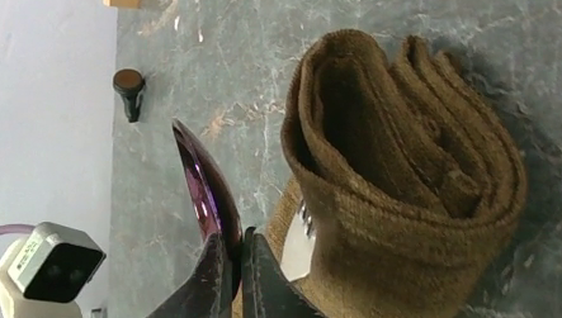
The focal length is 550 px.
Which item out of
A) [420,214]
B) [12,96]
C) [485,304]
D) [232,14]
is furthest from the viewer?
[12,96]

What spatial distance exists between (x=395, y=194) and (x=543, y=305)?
42 mm

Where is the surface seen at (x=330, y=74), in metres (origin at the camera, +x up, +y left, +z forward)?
(0.023, -0.013, 0.148)

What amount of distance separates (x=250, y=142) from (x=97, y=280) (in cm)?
48.9

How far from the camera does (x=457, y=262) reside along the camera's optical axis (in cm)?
12.4

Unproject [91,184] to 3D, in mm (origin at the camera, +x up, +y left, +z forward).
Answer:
(-30, 223, 631)

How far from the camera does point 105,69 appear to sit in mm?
600

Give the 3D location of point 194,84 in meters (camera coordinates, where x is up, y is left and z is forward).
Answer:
(0.045, 0.053, 0.333)

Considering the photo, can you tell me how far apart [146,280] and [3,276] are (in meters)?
0.142

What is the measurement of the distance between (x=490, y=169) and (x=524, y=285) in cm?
3.0

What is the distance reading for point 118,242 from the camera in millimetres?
535

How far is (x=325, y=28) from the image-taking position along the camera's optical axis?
208 millimetres

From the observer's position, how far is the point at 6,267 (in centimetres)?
32.2

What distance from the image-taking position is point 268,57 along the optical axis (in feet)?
0.814

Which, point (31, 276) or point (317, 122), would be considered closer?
point (317, 122)

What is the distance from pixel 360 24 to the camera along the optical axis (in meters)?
0.188

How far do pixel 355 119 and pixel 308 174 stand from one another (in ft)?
0.066

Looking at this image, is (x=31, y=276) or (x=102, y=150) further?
(x=102, y=150)

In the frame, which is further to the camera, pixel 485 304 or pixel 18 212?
pixel 18 212

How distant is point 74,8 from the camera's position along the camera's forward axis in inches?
22.36

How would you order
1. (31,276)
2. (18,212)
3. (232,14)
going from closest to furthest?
1. (232,14)
2. (31,276)
3. (18,212)

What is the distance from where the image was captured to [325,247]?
0.464 ft

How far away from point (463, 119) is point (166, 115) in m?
0.278
